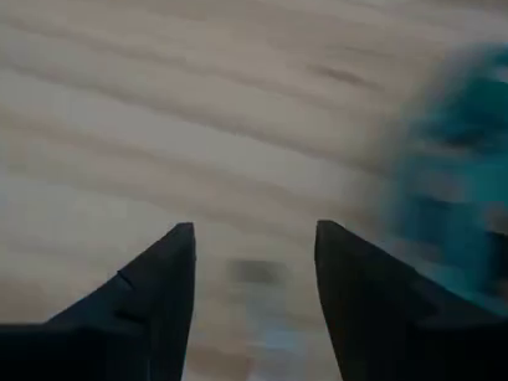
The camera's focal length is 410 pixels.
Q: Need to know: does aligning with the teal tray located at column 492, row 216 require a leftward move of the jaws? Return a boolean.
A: False
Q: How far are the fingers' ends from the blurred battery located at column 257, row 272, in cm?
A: Roughly 11.5 cm.
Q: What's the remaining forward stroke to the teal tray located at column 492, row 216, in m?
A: 0.095 m ahead.
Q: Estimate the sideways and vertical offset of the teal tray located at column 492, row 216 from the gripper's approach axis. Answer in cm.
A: It's 13.9 cm to the right and 4.3 cm down.
